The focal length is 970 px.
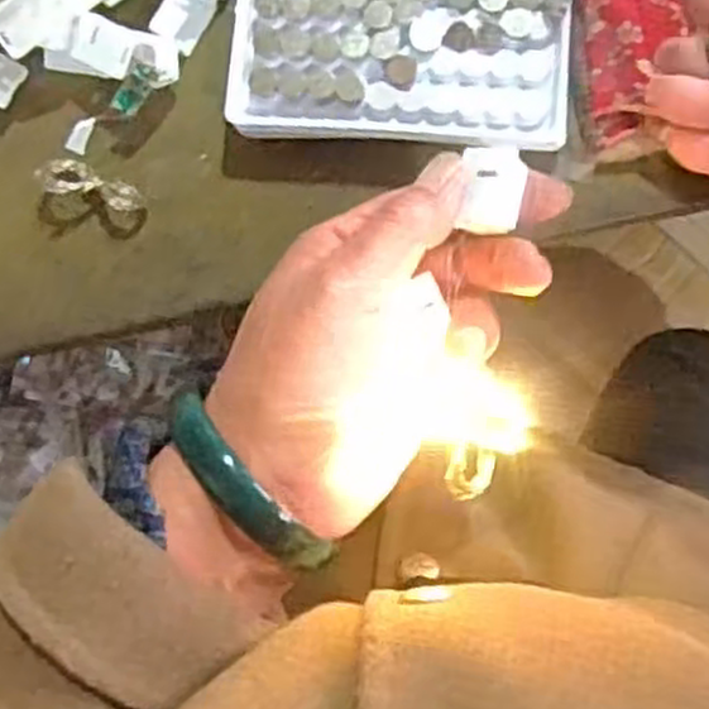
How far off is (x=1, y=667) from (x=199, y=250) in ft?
0.582

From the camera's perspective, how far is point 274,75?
1.219 feet

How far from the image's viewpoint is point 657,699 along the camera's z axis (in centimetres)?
22.0

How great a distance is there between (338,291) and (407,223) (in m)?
0.032

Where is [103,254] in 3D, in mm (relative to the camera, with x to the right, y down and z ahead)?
(-101, -41, 397)

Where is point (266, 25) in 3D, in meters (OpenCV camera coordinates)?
(-0.034, -0.128, 0.374)

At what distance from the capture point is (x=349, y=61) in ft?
1.207

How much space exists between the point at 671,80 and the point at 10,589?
24.3cm

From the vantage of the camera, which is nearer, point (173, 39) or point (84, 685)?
point (84, 685)

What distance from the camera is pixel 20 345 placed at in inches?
15.65

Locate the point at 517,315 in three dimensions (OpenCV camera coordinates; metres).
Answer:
(0.145, -0.035, 0.847)

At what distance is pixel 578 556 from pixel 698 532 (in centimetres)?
6.0

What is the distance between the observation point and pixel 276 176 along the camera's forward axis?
0.394 m

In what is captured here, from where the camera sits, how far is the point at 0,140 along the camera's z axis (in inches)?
15.92

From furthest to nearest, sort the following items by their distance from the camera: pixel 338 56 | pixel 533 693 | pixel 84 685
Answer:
pixel 338 56, pixel 84 685, pixel 533 693

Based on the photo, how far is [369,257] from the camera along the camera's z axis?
11.19 inches

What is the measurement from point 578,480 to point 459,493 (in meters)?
0.077

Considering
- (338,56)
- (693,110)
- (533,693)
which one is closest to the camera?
(533,693)

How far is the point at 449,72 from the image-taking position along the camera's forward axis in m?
0.365

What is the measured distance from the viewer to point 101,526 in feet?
0.888

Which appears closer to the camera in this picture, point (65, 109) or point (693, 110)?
point (693, 110)

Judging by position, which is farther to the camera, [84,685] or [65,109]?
[65,109]

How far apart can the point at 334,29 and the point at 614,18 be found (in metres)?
0.109
